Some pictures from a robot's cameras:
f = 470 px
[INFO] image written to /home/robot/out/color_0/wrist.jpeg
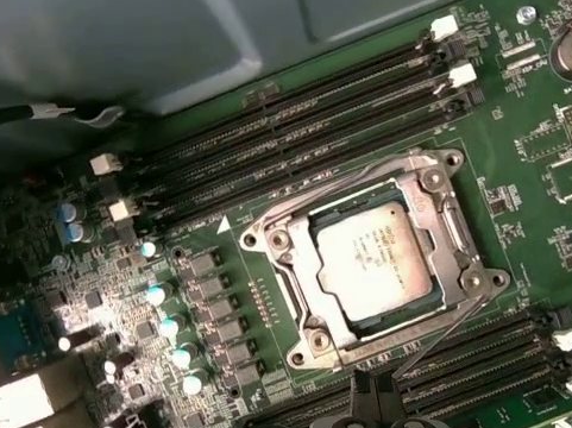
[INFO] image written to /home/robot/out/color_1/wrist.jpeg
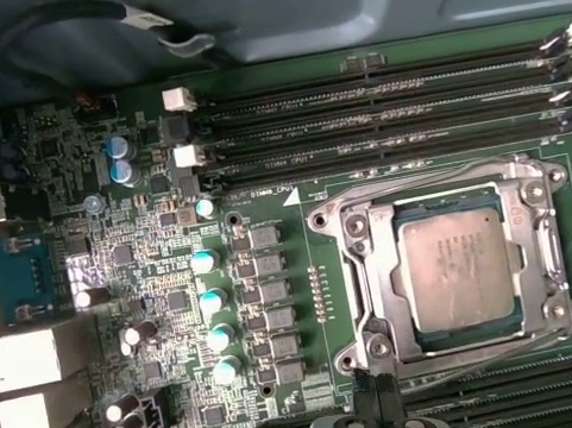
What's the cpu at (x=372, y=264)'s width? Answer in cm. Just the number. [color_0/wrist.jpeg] 4.5
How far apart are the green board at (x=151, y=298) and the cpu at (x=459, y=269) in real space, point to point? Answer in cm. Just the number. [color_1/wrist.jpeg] 11.8
